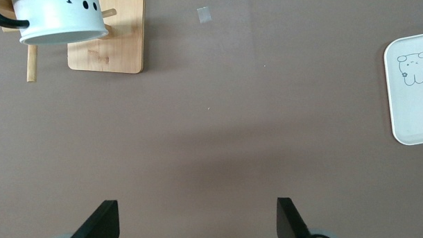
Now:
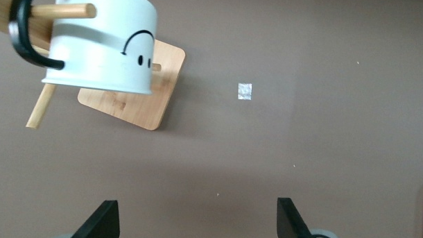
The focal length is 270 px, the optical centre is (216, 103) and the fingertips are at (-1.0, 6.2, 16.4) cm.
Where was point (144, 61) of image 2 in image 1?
[89, 5]
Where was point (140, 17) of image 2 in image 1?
out of view
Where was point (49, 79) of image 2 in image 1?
[24, 36]
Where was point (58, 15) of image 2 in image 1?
out of view
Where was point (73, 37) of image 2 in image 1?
out of view
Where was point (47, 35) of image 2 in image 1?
[10, 5]
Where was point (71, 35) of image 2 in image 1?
out of view
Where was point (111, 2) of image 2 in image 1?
out of view
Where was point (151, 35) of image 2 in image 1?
out of view
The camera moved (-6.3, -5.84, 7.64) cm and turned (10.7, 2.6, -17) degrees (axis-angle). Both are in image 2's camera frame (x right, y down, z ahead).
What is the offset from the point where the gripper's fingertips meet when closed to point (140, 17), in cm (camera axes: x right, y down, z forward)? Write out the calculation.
Same point in image 1: out of view, so can't triangulate
Depth ≈ 23.6 cm
Right of the camera = (x - centre x) · depth / focal length = (140 - 216) · 23.6 / 270 = -6.6 cm
Down from the camera = (y - centre y) · depth / focal length = (17 - 103) · 23.6 / 270 = -7.5 cm
Offset = (right, down, depth) - fingertips = (-6.6, -7.5, 23.6) - (-1.0, 6.2, 16.4) = (-5.6, -13.7, 7.2) cm
Between the fingers? no
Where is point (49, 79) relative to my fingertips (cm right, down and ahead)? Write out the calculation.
Same point in image 1: (24, 36)
Lens distortion: small
Corrected for the turn = (24, 36) rotated by (-10.7, -2.6, 17) degrees = (35, 32)
Parallax in y = 32 - 79 = -47 px
Pixels from centre = 32 - 103 = -71 px
Depth = (focal length · move down - pixels from centre · move ahead) / parallax = (270 · (-5.84) - (-71) · 7.64) / (-47) = (-1576.8 - (-542.44)) / (-47) = -1034.36 / (-47) = 22.0 cm
Right of the camera = (x - centre x) · depth / focal length = (49 - 216) · 22.0 / 270 = -13.6 cm
Down from the camera = (y - centre y) · depth / focal length = (79 - 103) · 22.0 / 270 = -2.0 cm
Offset = (right, down, depth) - fingertips = (-13.6, -2.0, 22.0) - (-1.0, 6.2, 16.4) = (-12.6, -8.2, 5.6) cm
Between the fingers? no
